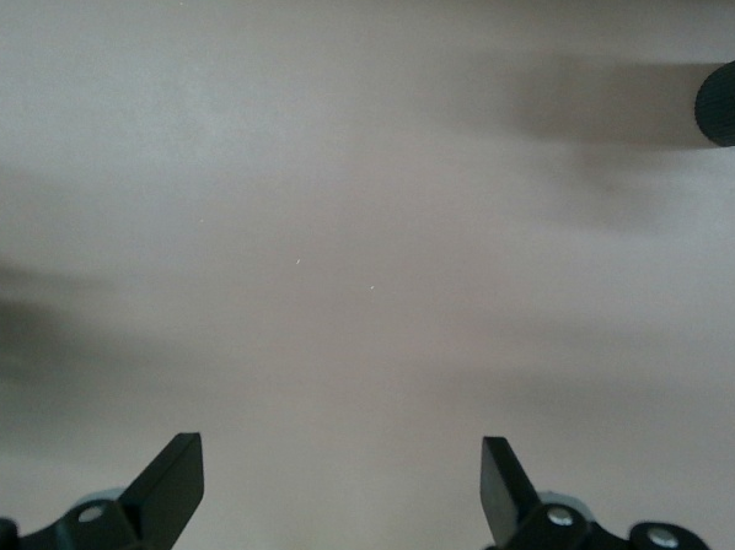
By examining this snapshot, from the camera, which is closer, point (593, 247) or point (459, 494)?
point (593, 247)

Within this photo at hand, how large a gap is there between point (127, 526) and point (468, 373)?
54.4 centimetres

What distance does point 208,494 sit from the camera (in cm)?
66.5

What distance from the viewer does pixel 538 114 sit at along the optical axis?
0.559m

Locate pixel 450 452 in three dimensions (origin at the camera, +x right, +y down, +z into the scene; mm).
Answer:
(112, 239, 636)

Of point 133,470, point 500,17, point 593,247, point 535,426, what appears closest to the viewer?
point 500,17

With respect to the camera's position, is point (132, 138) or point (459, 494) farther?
point (459, 494)

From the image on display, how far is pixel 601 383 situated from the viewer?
0.609 meters

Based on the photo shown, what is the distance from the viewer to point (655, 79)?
0.545 m

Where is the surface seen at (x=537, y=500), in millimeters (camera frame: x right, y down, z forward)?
(42, 56, 117)

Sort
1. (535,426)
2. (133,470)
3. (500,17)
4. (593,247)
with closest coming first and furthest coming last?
(500,17) < (593,247) < (535,426) < (133,470)

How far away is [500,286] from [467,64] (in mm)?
270

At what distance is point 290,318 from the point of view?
616mm

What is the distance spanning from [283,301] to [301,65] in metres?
0.288

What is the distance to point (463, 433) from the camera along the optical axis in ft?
2.068

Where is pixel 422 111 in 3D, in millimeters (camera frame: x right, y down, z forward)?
(65, -196, 566)

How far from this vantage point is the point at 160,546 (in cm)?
12.1

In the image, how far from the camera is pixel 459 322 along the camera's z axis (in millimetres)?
606

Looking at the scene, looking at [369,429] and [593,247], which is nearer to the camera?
[593,247]

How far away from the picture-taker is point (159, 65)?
0.572 meters

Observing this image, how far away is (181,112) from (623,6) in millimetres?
534

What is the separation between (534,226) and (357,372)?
29.1 cm

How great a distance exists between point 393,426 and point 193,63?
1.709ft
